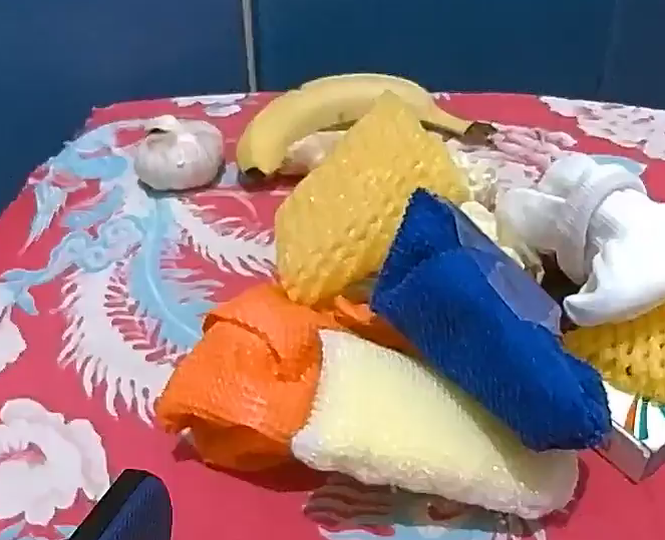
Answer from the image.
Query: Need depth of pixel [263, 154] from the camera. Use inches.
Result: 13.6in.
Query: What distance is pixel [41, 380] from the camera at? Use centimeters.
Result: 24.6cm.
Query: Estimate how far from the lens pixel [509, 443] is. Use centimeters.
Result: 17.2cm.
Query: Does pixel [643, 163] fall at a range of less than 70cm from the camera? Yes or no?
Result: Yes.
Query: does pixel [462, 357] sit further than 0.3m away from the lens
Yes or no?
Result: No.
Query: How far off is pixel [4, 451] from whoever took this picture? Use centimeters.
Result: 21.5cm.
